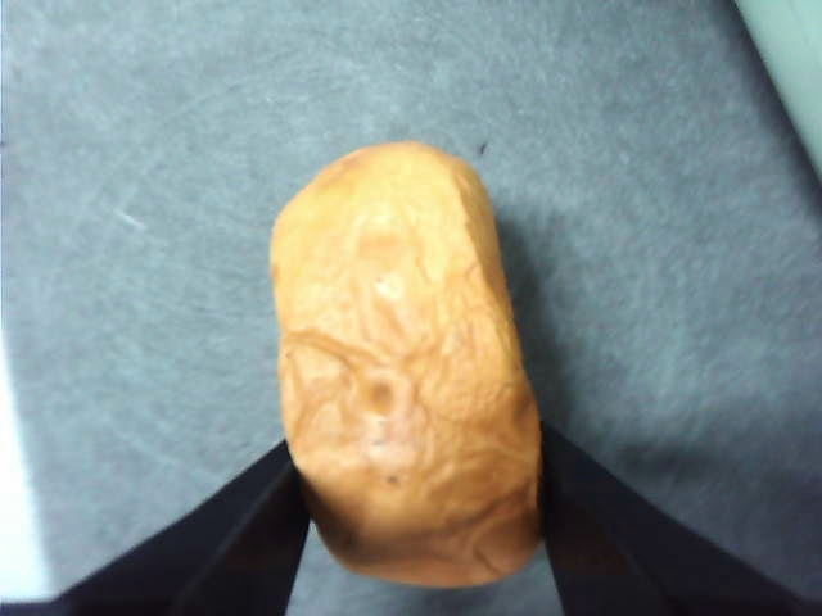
(1) Determine the length of the potato.
A. 163 mm
B. 115 mm
C. 81 mm
D. 231 mm
Solution: C
(2) Before I do anything, I need to know how wide the potato is.
A. 42 mm
B. 22 mm
Solution: A
(3) i need the depth for the potato
A. 44 mm
B. 93 mm
C. 9 mm
D. 20 mm
Solution: B
